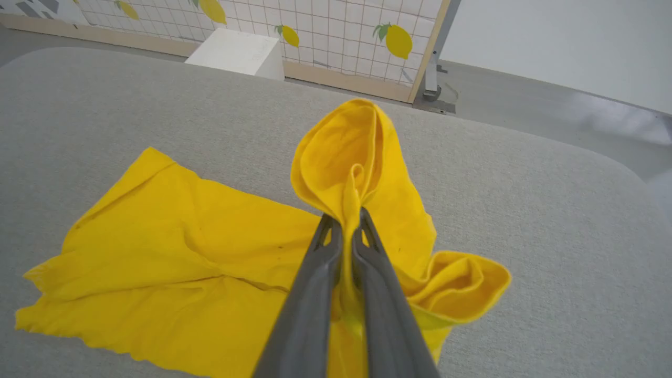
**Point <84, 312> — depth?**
The depth is 20.1 centimeters.

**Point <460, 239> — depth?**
The depth is 26.5 centimeters.

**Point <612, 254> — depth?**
The depth is 27.6 centimeters.

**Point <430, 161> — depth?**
The depth is 32.0 centimeters.

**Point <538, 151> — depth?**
The depth is 35.3 centimeters.

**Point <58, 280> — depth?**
The depth is 20.1 centimeters.

